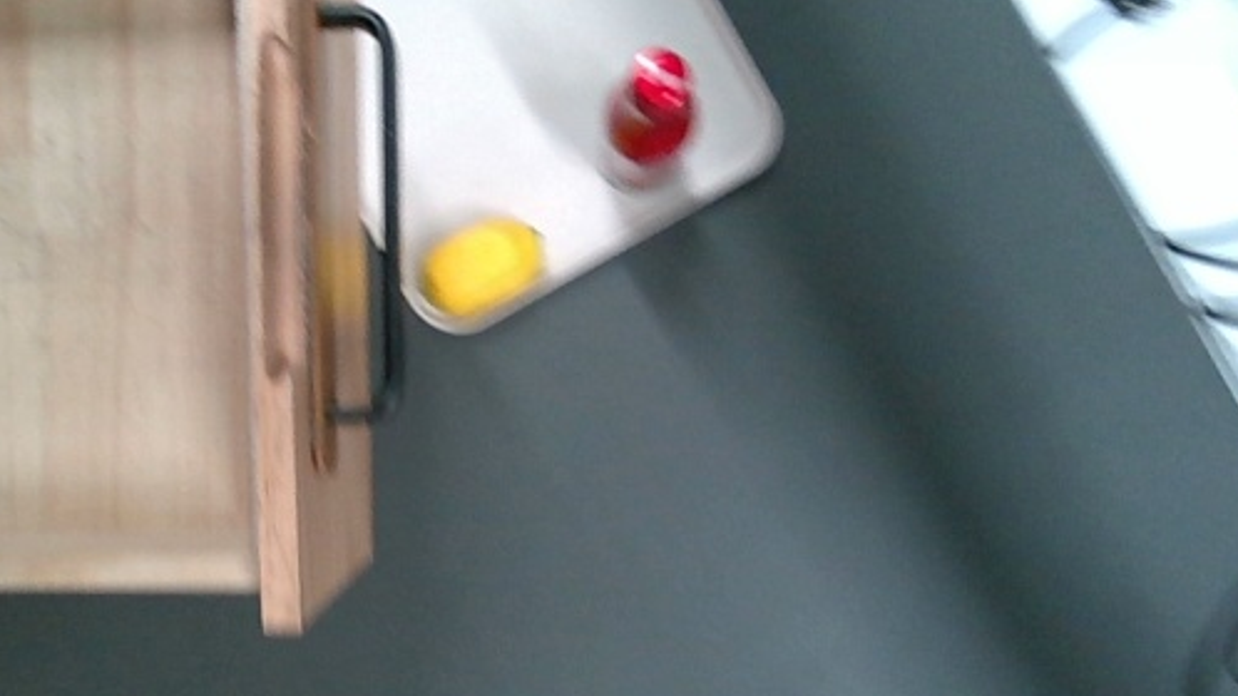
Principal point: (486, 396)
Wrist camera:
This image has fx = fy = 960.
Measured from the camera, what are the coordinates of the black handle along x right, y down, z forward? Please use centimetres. -5.5, -14.2, 35.6
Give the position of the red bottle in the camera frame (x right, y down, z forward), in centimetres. 9.0, -15.7, 51.2
